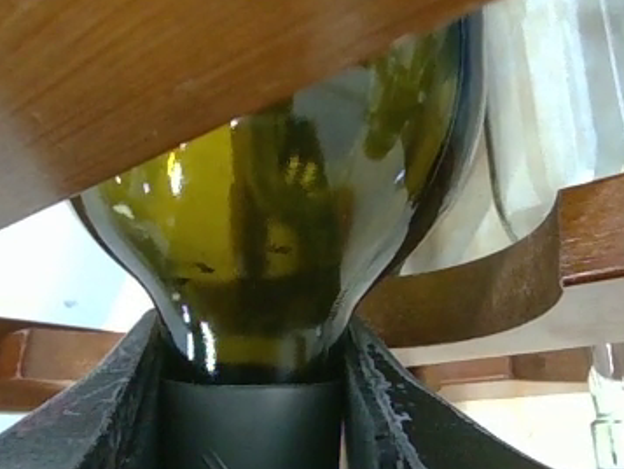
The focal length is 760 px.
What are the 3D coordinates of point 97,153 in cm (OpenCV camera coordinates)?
(-1.6, -0.6, 5.5)

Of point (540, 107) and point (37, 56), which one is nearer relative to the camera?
point (37, 56)

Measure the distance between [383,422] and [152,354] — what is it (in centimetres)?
3.9

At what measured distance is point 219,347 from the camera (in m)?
0.103

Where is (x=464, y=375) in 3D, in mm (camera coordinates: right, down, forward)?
(50, 47, 255)

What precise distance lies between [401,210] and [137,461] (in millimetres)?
46

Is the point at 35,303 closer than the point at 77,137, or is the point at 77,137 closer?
the point at 77,137

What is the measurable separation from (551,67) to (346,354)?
0.662 ft

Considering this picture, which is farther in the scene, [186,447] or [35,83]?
[186,447]

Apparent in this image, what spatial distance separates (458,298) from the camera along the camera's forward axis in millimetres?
150

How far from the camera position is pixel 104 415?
0.088m

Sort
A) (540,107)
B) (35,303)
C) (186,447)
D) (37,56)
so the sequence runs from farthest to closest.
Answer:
1. (35,303)
2. (540,107)
3. (186,447)
4. (37,56)

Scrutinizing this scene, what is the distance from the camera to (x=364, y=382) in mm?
103

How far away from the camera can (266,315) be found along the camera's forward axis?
10.1 cm

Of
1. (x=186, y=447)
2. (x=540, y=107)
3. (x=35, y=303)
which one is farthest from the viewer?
(x=35, y=303)

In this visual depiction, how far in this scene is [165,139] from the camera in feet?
0.174

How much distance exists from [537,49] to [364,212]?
8.57 inches

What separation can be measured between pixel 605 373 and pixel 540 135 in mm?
95

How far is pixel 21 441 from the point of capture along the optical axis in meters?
0.081

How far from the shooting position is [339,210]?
9.5cm

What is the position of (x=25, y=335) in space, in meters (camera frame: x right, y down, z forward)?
(-0.088, 0.031, 0.228)

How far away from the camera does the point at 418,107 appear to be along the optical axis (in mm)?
95
